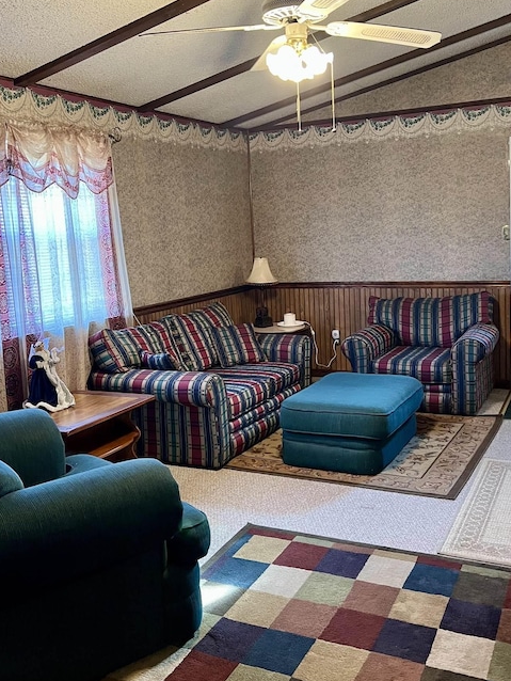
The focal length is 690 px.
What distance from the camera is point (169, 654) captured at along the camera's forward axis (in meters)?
2.44

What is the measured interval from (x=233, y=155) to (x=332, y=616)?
4703 mm

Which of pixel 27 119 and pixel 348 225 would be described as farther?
pixel 348 225

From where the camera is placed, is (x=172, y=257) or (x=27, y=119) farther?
(x=172, y=257)

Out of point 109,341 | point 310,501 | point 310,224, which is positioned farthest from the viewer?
point 310,224

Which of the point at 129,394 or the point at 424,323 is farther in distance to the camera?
the point at 424,323

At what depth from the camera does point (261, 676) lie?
2294 mm

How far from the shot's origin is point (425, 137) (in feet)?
19.4

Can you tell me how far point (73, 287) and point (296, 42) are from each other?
2.23 metres

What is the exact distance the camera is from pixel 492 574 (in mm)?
2838

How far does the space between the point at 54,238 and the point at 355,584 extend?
2.73m

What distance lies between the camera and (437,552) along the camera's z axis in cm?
305

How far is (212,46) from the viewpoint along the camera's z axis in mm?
4195

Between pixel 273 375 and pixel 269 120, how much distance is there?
8.84ft

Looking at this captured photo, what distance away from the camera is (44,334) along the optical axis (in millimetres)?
4224

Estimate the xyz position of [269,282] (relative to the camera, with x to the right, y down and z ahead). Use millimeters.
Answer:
(128, -540, 6315)

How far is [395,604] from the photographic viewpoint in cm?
266

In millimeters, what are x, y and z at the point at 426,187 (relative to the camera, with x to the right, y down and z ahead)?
(1505, -1351, 5972)

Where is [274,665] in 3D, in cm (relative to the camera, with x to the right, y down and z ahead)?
(6, 107, 234)

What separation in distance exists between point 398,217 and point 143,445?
316 cm

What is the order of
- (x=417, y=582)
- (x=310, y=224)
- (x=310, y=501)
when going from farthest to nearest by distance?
(x=310, y=224), (x=310, y=501), (x=417, y=582)

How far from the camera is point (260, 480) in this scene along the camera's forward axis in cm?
402

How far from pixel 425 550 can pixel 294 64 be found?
7.22ft
